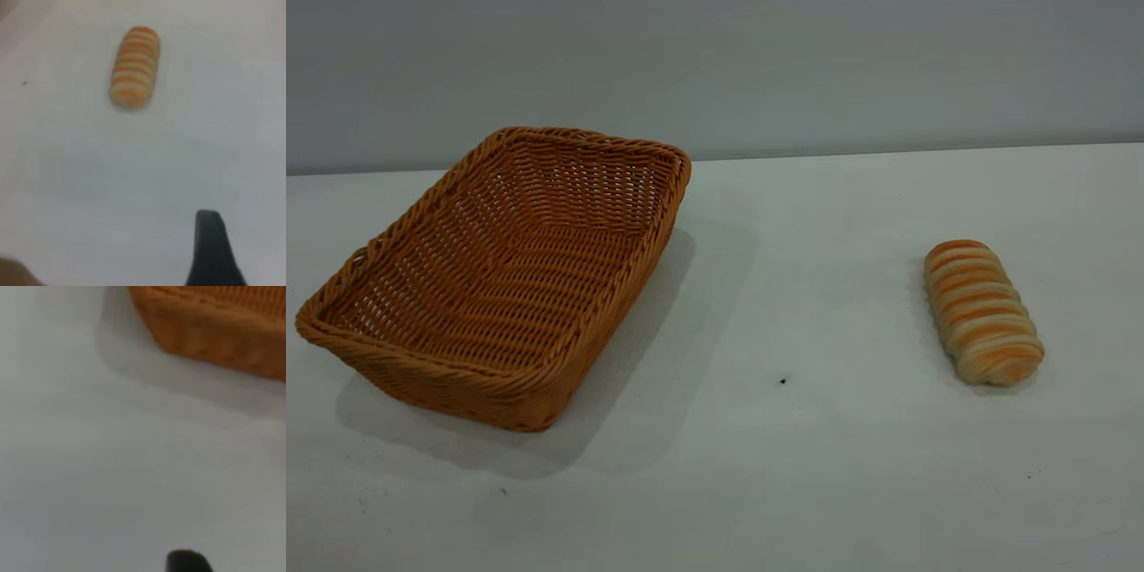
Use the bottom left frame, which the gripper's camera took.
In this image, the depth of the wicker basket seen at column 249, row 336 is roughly 46.0 cm.
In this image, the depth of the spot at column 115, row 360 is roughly 51.9 cm.
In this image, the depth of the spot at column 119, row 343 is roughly 52.8 cm.
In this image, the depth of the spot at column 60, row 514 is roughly 44.9 cm.
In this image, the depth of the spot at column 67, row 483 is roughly 46.1 cm.
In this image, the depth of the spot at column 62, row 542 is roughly 43.9 cm.
